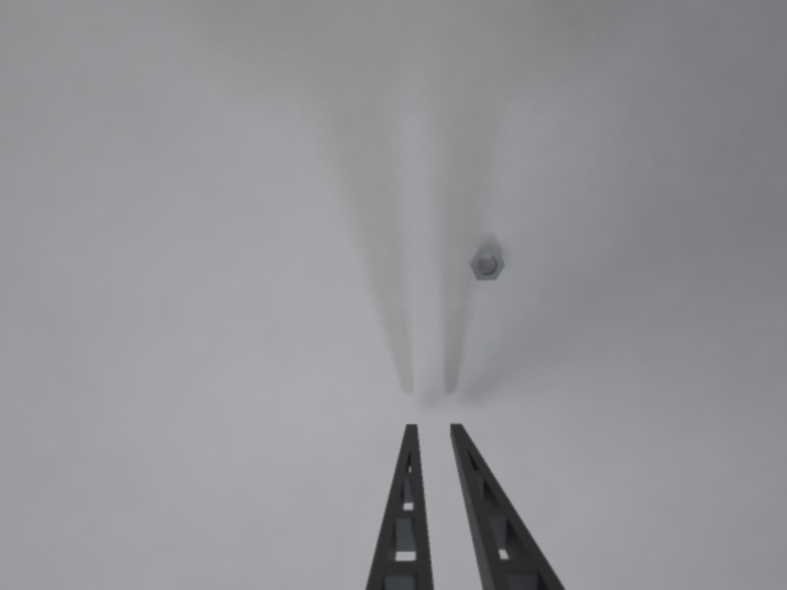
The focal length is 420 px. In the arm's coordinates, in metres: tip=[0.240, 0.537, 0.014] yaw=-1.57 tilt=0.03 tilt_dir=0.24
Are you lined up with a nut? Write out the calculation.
Nut: at (496, 268)
Spot straight below the gripper: (431, 413)
Offset right in the picture: about 0.020 m
Offset up in the picture: about 0.050 m
Picture right, in the arm's axes = (cos(yaw), sin(yaw)) = (cos(-1.57), sin(-1.57)) = (0.001, -1.000)
Picture up, in the arm's axes = (-sin(yaw), cos(yaw)) = (1.000, 0.001)
Move = offset right * picture right + offset up * picture up = 0.020 * (0.001, -1.000) + 0.050 * (1.000, 0.001) = (0.050, -0.020) m
New position = tip + move = (0.240, 0.537) + (0.050, -0.020) = (0.290, 0.517) m
Distance to move = sqrt(0.050^2 + (-0.020)^2) = 0.054 m
Lined up (within 0.02 m)? 0.054 >= 0.02, so no
